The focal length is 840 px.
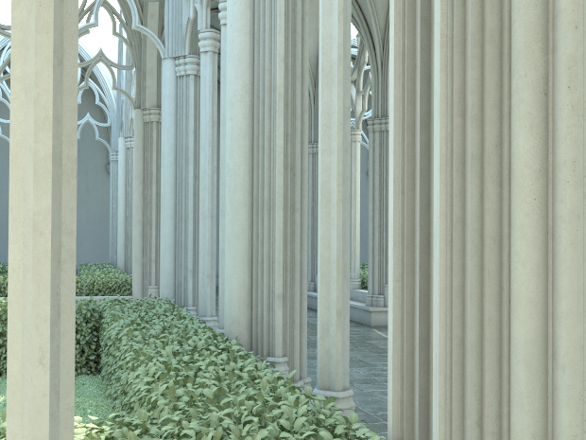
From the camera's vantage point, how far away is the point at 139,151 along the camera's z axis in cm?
1544

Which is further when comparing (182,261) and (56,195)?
(182,261)

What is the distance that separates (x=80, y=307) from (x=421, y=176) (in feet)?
23.8

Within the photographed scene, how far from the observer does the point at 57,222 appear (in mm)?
2505

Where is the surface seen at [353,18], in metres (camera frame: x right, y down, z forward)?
(1.24, -4.10, 17.18)

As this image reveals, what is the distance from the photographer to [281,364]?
635cm

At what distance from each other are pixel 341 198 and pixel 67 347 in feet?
8.92

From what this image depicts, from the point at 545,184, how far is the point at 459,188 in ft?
0.91

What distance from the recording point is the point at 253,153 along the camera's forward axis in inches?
257

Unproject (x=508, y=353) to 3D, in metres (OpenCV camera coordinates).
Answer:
(0.71, 0.44, 2.79)

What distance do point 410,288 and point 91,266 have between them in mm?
19467

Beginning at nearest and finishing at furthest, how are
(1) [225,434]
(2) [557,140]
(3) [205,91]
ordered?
(2) [557,140] < (1) [225,434] < (3) [205,91]

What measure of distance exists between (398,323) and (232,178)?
3472 mm

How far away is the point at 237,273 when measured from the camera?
6.52m

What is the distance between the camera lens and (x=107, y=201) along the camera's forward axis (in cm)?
2773

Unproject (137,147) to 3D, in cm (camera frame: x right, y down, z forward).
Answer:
(-289, -135, 1545)

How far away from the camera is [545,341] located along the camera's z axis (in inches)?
108

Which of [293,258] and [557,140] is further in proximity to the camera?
[293,258]

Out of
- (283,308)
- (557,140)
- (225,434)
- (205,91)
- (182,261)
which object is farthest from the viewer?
(182,261)

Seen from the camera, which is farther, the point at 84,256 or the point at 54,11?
the point at 84,256

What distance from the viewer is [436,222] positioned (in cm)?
291

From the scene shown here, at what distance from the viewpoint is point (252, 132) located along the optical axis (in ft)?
21.5

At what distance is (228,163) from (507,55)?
3972mm
